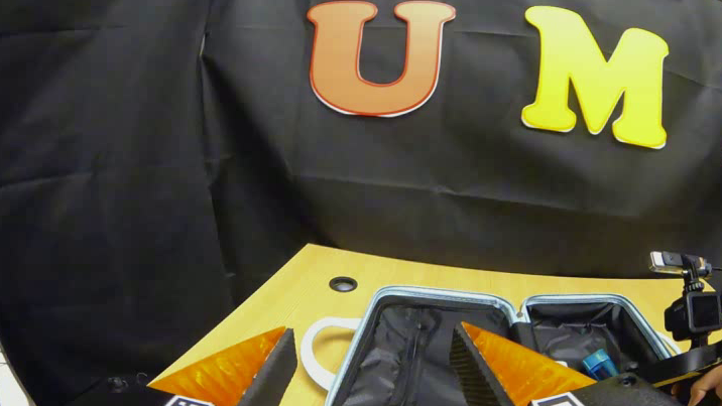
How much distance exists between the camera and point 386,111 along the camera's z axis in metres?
0.622

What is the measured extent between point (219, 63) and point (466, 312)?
0.747m

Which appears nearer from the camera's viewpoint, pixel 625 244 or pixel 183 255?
pixel 625 244

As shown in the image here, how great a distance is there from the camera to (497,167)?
1.918 feet

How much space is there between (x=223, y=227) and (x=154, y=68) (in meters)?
0.462

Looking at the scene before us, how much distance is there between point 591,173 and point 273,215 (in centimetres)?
72.0

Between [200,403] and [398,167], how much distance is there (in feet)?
1.990

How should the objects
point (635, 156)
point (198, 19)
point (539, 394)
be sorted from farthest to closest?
point (198, 19), point (635, 156), point (539, 394)

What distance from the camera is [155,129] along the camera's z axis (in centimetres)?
57.2

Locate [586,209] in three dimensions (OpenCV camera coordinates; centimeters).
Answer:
(46.0, 1.6, 54.6)

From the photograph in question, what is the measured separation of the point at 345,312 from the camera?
48.7 cm

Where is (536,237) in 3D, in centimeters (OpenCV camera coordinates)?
(36.7, 8.3, 60.1)

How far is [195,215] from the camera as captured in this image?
2.265 ft

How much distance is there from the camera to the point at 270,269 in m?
0.810

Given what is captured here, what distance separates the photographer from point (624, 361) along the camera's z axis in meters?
0.306

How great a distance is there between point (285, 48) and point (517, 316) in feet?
2.397

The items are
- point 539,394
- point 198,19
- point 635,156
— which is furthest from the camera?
point 198,19

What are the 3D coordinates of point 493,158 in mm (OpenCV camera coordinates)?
(257, -98, 583)

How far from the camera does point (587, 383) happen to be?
7.3cm

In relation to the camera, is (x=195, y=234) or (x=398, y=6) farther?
(x=195, y=234)

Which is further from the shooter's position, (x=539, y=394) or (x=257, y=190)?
(x=257, y=190)

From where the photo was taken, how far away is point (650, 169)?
0.478m

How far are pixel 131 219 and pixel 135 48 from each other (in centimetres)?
40.7
